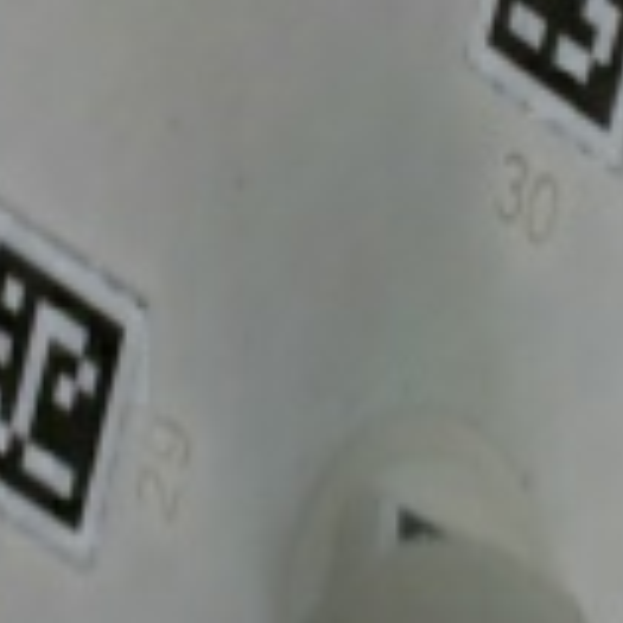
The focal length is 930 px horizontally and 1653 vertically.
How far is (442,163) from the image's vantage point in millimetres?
141

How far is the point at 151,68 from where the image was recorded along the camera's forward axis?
0.143m

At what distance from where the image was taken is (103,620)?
148mm

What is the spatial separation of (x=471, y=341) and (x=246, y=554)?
4.0 centimetres

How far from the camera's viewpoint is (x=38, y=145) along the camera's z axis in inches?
5.69

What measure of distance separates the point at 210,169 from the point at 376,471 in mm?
36

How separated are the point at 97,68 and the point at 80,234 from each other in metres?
0.014

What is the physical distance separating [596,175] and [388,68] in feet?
0.108

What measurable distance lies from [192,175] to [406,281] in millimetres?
33

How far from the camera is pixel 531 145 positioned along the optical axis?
0.460 feet

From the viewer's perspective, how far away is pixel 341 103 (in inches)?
5.57

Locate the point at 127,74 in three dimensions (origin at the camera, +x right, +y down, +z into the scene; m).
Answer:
(-0.027, -0.020, 0.143)

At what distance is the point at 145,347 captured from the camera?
0.477ft

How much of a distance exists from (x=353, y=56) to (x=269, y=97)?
0.042 ft

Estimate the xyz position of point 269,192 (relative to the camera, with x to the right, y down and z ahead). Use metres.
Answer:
(-0.006, -0.010, 0.143)

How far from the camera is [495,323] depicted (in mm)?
142

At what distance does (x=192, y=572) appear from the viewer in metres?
0.147

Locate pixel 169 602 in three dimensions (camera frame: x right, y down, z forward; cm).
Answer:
(-2.2, 2.6, 14.8)
